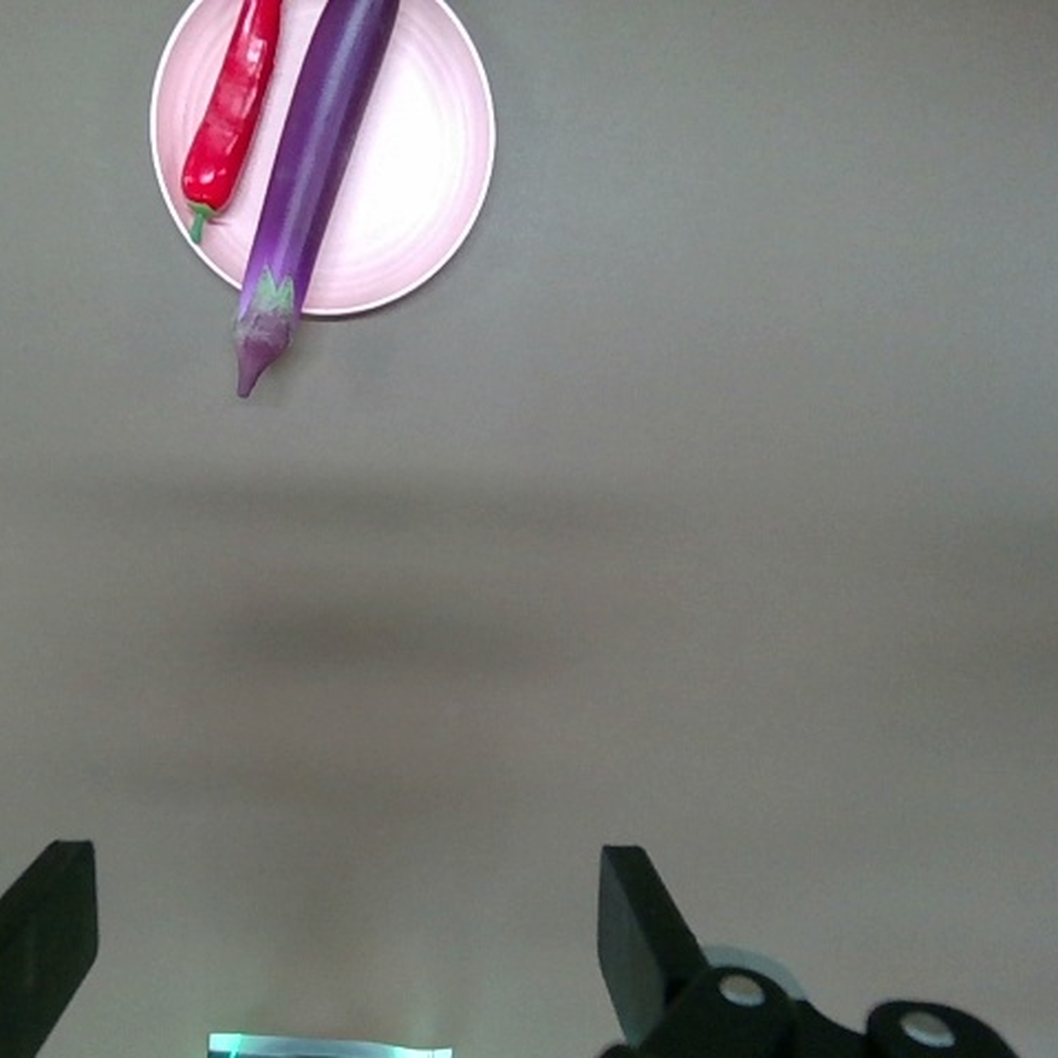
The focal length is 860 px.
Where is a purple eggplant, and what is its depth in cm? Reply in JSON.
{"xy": [351, 34], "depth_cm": 46.4}
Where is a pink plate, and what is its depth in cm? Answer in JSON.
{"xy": [426, 148], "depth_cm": 50.8}
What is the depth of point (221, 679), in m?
0.601
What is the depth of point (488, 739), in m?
0.615
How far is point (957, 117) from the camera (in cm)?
51.2
